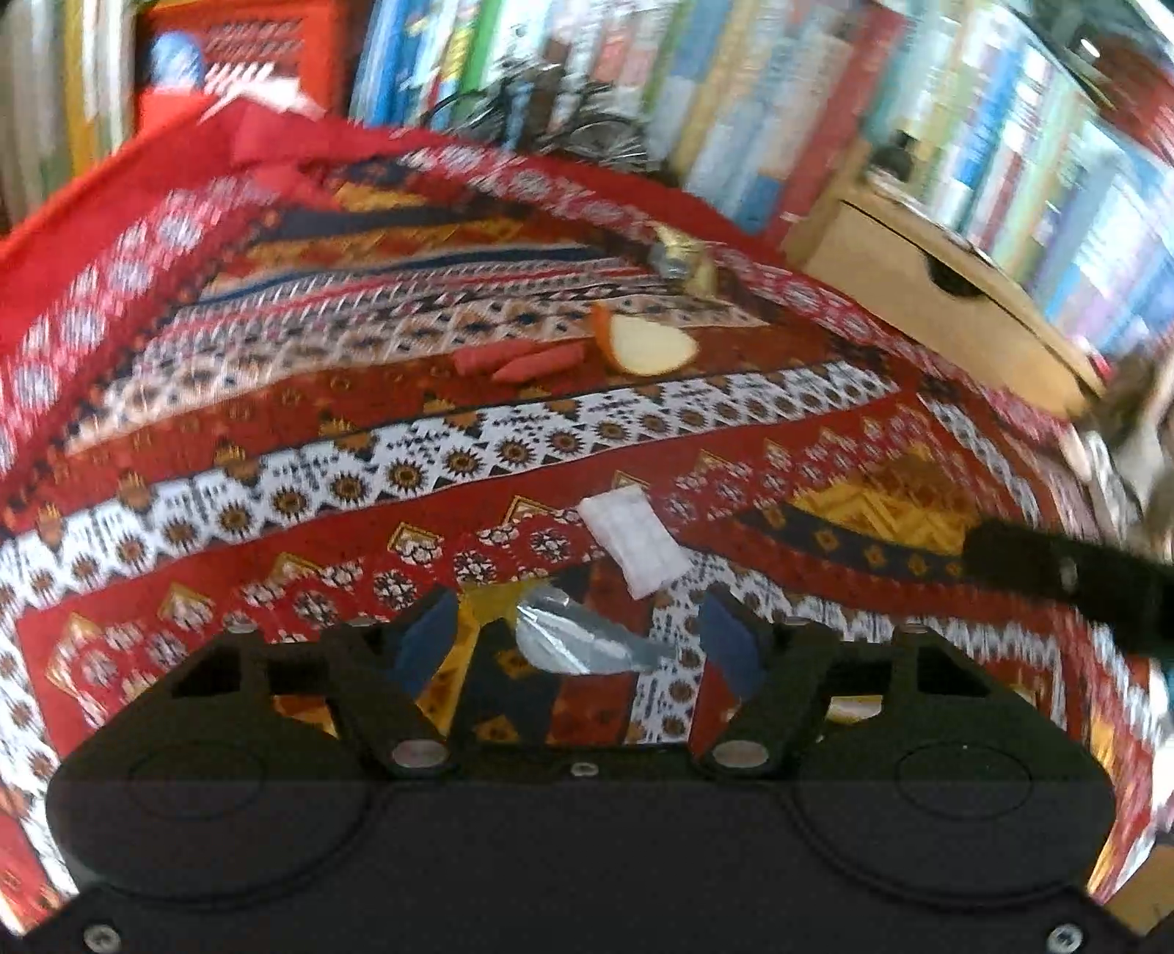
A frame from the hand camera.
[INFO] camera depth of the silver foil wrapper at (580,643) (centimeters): 18.7
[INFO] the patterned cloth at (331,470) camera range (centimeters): 19.6
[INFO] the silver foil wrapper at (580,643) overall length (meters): 0.048
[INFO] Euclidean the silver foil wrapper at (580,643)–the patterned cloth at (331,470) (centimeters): 11.3
